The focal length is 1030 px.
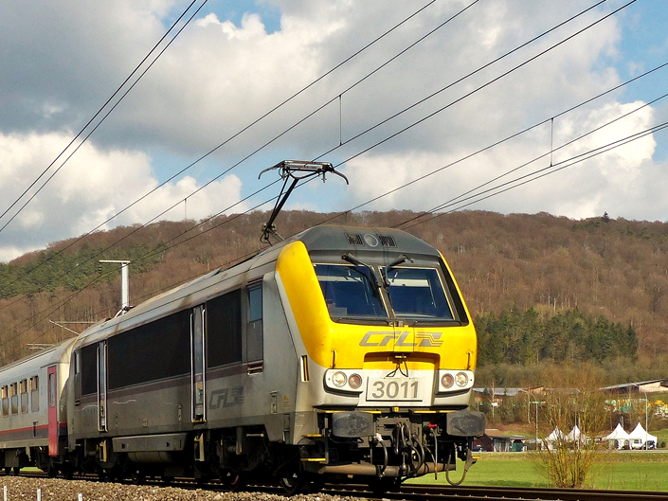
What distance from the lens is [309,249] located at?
55.5 feet

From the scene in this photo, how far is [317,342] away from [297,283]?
3.73 feet

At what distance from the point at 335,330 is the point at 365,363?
0.75 metres

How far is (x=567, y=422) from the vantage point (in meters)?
36.0

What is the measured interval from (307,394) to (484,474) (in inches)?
1503

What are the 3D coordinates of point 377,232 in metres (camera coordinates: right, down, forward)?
(0.75, -0.31, 17.88)

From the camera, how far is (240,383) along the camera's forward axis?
18241 mm

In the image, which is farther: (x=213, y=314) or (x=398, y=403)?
(x=213, y=314)

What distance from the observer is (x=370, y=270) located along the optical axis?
17.1 meters

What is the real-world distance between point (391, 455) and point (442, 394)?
1.31 m

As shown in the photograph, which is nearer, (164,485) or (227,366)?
(227,366)

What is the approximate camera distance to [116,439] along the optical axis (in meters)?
25.5

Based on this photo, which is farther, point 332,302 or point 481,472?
point 481,472

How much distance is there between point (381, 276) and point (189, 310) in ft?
17.2

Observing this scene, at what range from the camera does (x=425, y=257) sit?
17907mm

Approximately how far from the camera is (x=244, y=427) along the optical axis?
18557mm

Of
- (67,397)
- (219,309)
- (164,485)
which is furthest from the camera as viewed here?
(67,397)

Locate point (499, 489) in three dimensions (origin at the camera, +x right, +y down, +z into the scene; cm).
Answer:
(342, 494, 2131)

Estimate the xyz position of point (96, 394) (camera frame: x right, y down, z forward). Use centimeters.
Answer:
(-643, 390, 2733)

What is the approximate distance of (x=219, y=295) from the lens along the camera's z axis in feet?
63.5

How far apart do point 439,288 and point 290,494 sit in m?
4.37

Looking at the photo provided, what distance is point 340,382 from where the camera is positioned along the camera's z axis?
52.4 ft

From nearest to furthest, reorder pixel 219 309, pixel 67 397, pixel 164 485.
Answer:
pixel 219 309 < pixel 164 485 < pixel 67 397
